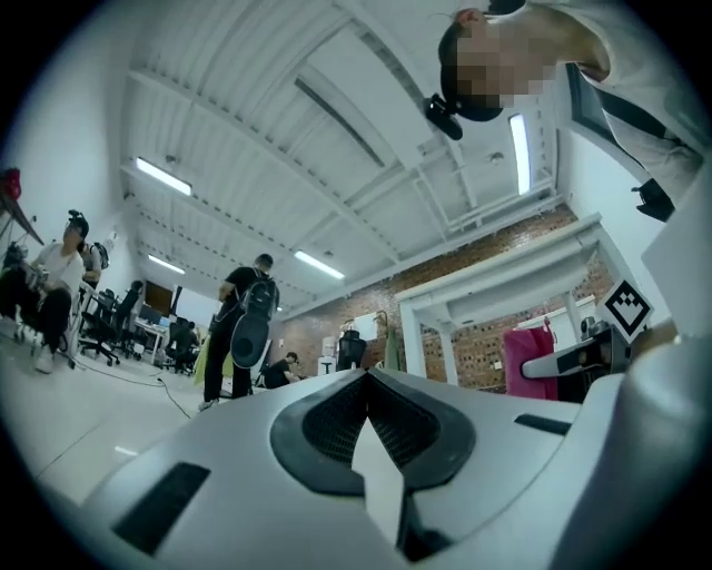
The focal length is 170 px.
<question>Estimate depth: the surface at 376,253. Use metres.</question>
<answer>~3.695 m</answer>
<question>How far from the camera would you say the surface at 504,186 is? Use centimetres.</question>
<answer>~208.0 cm</answer>
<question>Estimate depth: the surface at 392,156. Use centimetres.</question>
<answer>~171.4 cm</answer>
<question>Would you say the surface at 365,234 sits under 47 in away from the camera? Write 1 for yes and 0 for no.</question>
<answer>0</answer>
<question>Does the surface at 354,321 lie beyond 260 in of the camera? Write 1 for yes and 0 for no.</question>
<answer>0</answer>
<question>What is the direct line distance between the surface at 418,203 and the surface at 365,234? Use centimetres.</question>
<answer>~107.3 cm</answer>
